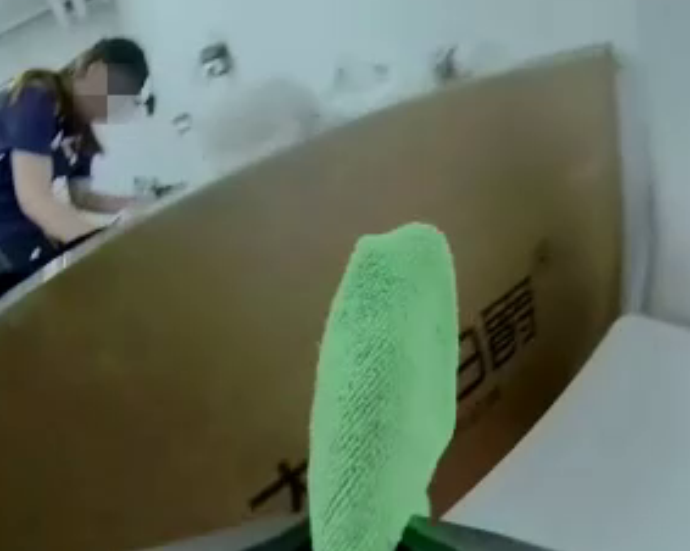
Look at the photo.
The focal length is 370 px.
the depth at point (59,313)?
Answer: The depth is 15.8 cm.
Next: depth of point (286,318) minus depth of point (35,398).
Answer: Something like 7.8 cm.
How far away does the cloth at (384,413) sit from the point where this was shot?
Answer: Looks like 8.6 cm.
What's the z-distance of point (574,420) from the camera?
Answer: 22.6 cm.
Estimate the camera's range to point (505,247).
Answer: 33.1 cm or so.
